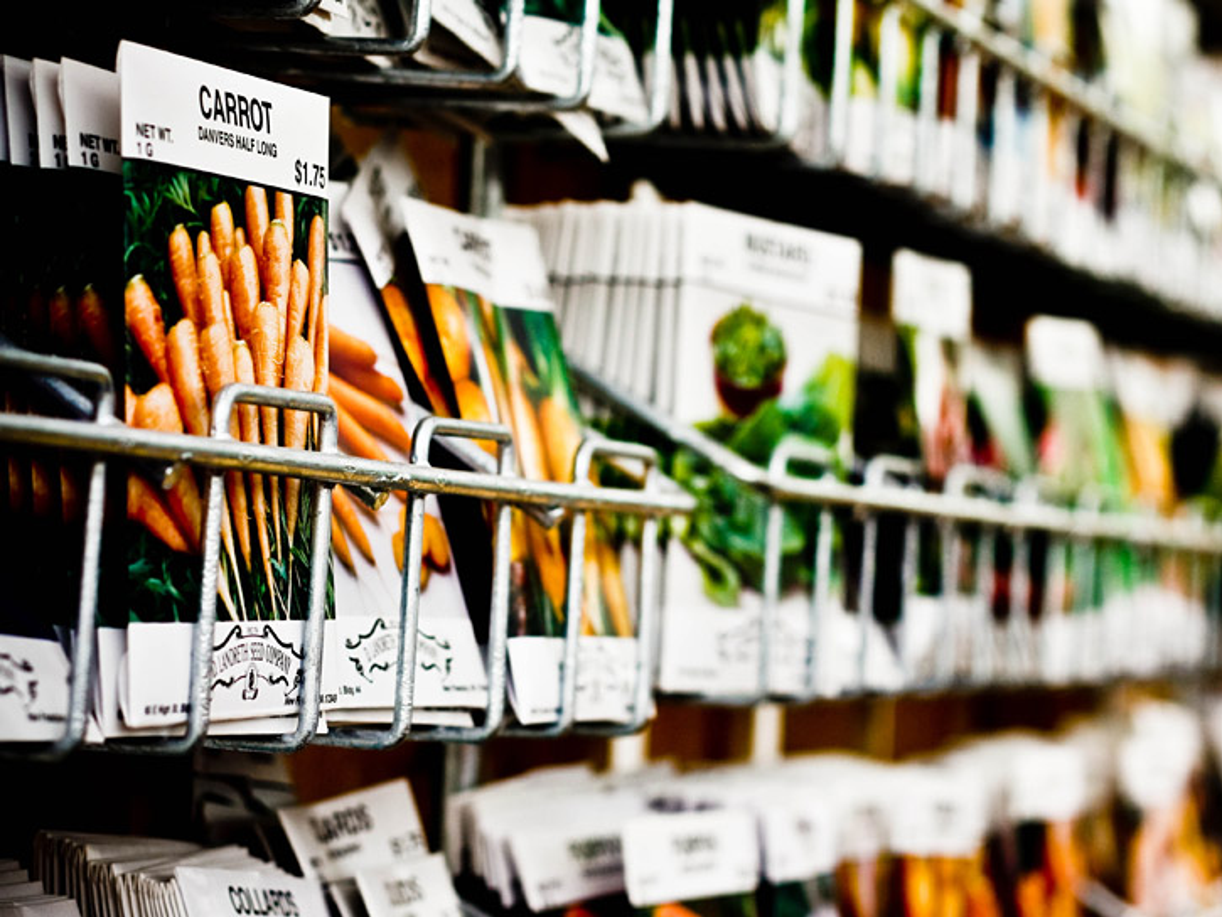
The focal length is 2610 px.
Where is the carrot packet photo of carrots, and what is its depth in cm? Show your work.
Location: (204, 346)
Endpoints: (219, 73), (219, 730)
Size in pixels = 730 - 73 = 657 px
Actual size ~ 14.5 cm
Distance = focal length * actual size / size in pixels = 2610 * 14.5 / 657 = 57.6 cm
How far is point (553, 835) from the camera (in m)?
0.736
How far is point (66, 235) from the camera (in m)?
0.580
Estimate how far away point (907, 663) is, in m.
0.825
